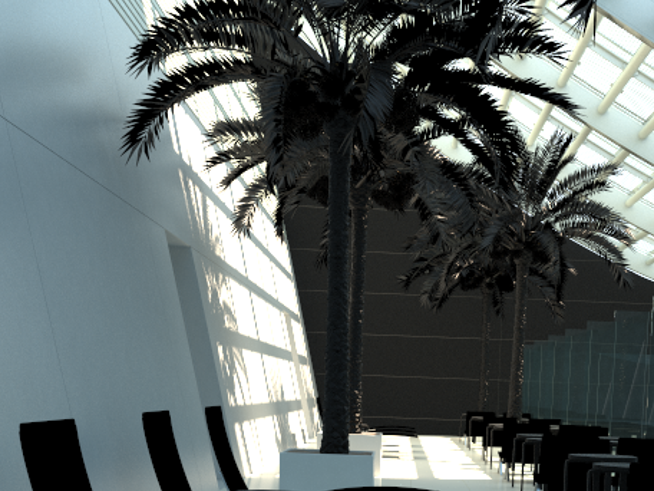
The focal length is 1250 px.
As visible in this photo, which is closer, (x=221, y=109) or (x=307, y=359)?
(x=221, y=109)

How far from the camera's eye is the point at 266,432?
73.1ft

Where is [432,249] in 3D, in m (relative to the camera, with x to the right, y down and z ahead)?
(2.17, 0.07, 26.44)

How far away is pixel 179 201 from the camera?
17.9m

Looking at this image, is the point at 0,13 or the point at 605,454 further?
the point at 605,454

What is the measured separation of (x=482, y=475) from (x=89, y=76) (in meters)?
9.77

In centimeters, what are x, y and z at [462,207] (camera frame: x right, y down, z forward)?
(202, -55, 1925)

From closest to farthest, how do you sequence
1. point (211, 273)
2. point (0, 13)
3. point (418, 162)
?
point (0, 13) < point (418, 162) < point (211, 273)

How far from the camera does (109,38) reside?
1528 cm

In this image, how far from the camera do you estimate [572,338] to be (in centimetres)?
2443

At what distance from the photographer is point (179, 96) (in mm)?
13813

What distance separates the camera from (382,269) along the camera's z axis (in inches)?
1524

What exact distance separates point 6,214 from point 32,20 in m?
2.83

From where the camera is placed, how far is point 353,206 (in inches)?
784

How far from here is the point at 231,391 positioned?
62.1ft

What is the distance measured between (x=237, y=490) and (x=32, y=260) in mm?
2660

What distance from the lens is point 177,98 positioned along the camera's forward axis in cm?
1383

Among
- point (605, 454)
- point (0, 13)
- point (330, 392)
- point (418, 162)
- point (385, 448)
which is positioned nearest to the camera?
point (0, 13)

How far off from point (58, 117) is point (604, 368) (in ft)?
41.2

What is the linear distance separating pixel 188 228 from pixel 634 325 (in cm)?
667

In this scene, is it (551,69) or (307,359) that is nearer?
(551,69)

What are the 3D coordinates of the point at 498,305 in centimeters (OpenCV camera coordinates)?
(500, 168, 3706)

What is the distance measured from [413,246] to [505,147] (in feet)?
47.8
